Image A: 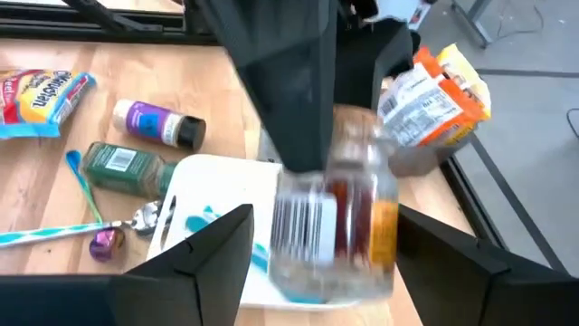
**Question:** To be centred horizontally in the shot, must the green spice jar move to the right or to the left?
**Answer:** Right

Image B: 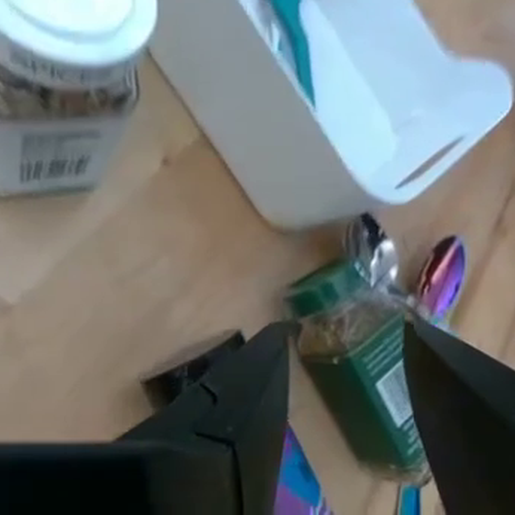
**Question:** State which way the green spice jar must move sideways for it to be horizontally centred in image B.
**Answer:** Left

